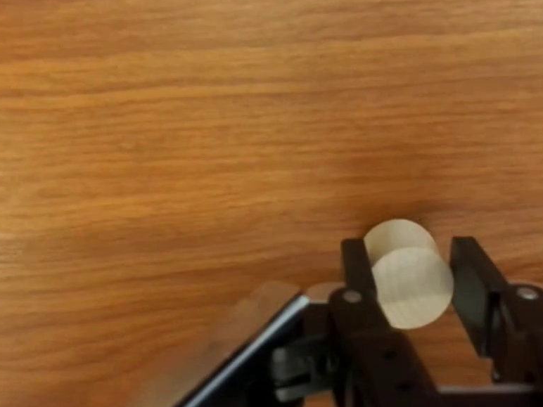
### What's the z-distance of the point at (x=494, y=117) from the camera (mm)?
Depth: 180 millimeters.

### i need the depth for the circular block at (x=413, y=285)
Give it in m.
Depth: 0.16 meters.

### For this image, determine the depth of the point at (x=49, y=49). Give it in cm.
20 centimeters from the camera.

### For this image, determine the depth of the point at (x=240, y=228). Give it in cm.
21 centimeters from the camera.

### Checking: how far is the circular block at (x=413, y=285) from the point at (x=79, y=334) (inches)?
I get 6 inches.

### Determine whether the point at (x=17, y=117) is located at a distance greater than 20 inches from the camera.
No.

